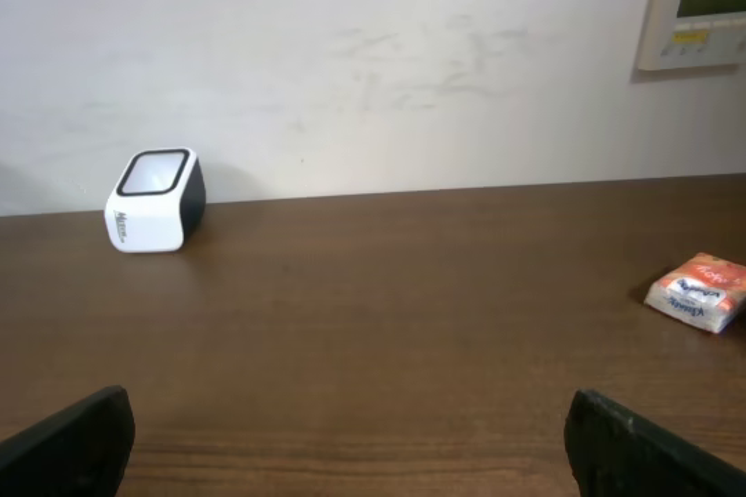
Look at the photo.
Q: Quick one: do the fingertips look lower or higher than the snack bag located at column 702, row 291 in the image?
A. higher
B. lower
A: B.
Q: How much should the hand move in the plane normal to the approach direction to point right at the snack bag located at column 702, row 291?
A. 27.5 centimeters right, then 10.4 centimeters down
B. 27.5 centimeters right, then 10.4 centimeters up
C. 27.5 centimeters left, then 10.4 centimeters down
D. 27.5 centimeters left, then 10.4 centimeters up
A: A.
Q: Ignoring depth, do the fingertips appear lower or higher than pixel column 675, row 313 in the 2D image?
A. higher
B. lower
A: B.
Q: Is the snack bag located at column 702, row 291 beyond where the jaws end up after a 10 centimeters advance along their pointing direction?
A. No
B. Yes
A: B.
